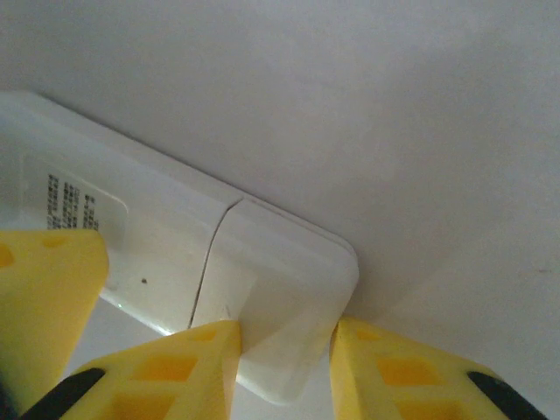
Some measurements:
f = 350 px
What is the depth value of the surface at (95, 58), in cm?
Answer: 10.6 centimetres
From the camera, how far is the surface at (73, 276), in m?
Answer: 0.077 metres
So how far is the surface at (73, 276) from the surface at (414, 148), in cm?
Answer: 8.2 centimetres
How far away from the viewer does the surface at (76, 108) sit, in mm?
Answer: 115 millimetres
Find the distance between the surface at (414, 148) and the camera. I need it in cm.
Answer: 7.8 centimetres
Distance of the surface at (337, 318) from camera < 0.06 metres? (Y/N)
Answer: N
